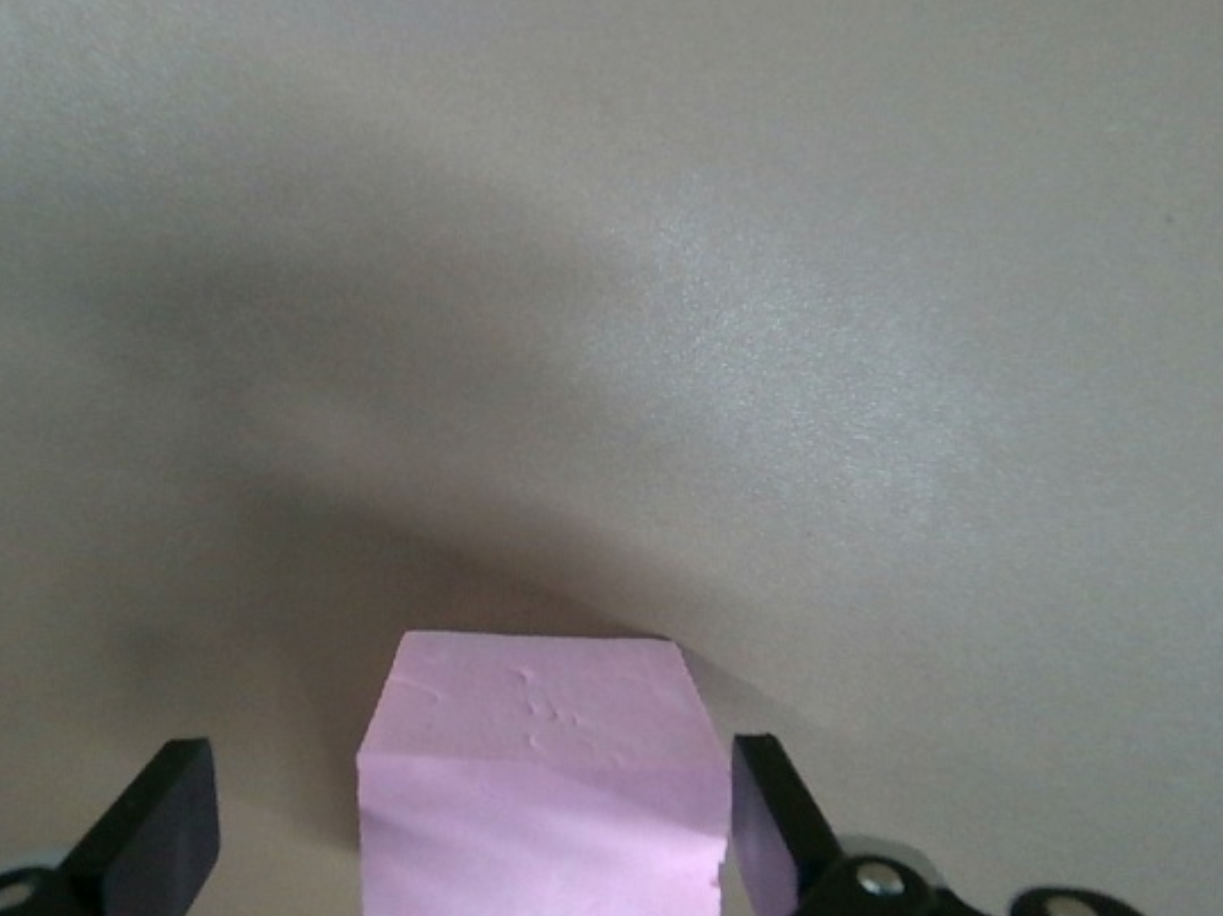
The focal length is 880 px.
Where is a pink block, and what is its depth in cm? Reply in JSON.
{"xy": [544, 776], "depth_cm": 14.0}
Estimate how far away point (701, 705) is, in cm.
16.6
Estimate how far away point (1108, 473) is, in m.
0.194
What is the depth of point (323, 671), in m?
0.202
